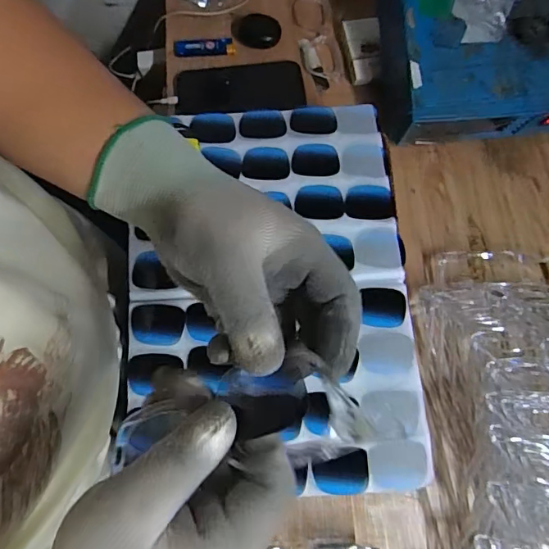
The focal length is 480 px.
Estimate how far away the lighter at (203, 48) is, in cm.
65.3
